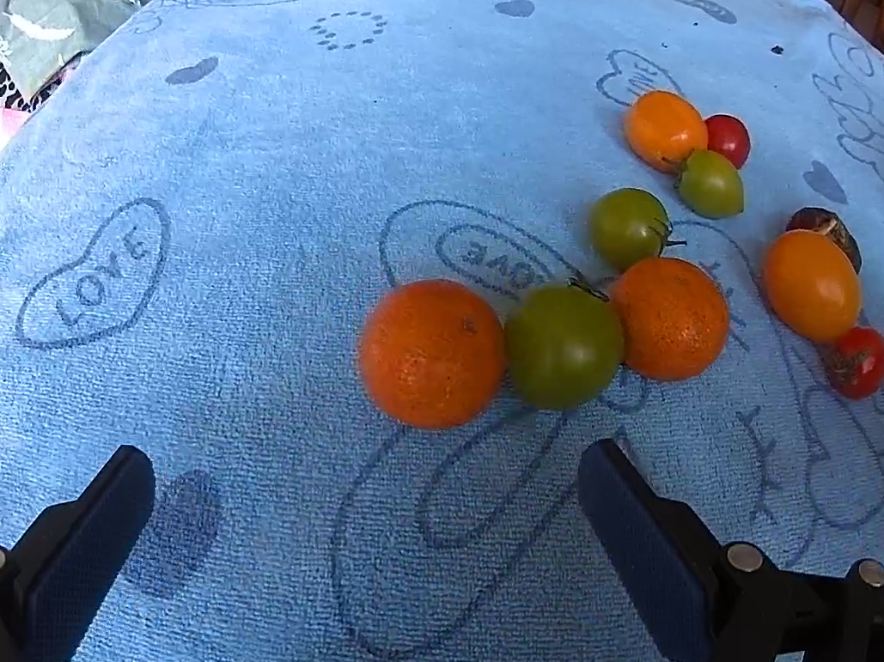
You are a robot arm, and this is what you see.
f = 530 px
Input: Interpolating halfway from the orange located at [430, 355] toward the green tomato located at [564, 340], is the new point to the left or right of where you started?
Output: right
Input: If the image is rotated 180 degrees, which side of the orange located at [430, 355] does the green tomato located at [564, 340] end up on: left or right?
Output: left
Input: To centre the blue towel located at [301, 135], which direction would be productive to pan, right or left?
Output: left
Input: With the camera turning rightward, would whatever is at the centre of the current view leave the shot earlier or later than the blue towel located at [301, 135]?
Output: later
